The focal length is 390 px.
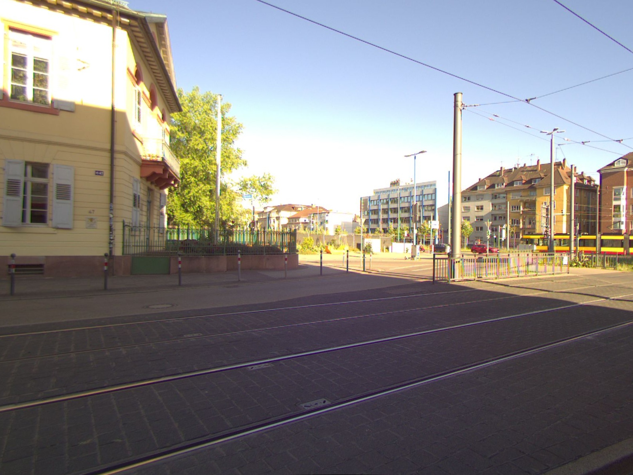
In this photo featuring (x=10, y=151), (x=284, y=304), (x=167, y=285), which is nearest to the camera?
(x=284, y=304)

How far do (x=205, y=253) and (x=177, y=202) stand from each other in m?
45.3

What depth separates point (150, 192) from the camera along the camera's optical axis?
1983cm

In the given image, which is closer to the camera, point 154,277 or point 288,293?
point 288,293

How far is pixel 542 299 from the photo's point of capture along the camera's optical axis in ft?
28.9

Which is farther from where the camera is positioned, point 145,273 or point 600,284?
point 145,273

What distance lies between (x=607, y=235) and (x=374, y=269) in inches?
2381

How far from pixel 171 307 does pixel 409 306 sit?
4.82 meters

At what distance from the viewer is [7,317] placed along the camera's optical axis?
7.25m

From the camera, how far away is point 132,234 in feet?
53.8

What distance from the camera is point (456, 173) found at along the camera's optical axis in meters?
13.5

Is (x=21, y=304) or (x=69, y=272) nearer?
(x=21, y=304)

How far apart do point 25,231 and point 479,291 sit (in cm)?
1413

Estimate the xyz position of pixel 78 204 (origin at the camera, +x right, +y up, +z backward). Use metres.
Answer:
(-8.07, 1.08, -13.87)

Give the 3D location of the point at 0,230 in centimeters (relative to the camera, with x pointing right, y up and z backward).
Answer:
(-988, 20, -1289)

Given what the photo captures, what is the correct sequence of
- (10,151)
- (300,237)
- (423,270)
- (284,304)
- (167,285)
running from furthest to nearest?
(300,237), (423,270), (10,151), (167,285), (284,304)

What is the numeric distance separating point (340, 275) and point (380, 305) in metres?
7.00

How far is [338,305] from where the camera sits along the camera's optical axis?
8042mm

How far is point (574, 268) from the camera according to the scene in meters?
18.5

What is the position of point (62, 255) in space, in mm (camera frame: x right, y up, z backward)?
(-8488, -589, -13658)

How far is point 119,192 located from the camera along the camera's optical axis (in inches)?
569

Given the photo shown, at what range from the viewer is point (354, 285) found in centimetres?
1195

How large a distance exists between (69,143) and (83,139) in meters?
0.44
